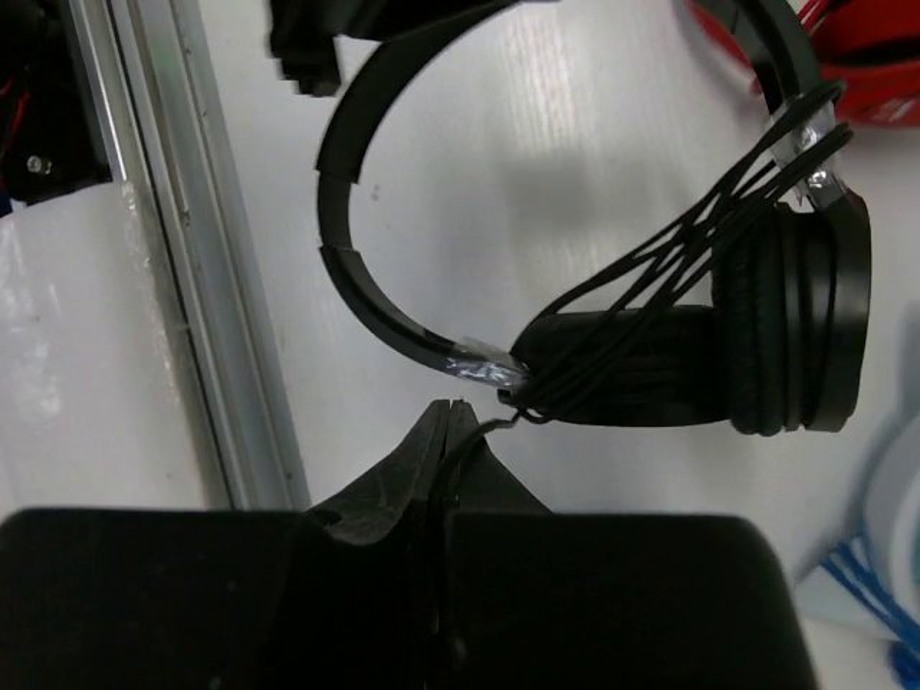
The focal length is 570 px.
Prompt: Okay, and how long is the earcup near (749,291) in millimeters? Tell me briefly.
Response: The longest measurement of the earcup near (749,291) is around 56 mm.

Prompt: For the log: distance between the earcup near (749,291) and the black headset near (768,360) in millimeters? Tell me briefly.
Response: The distance of the earcup near (749,291) from the black headset near (768,360) is about 19 mm.

